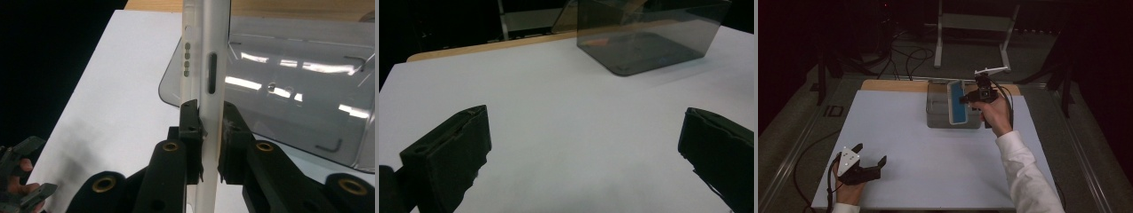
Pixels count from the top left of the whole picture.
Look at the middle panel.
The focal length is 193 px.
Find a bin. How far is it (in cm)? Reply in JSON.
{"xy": [644, 40], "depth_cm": 28.8}
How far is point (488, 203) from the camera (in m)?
0.158
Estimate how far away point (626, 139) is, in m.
0.213
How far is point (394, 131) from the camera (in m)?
0.220
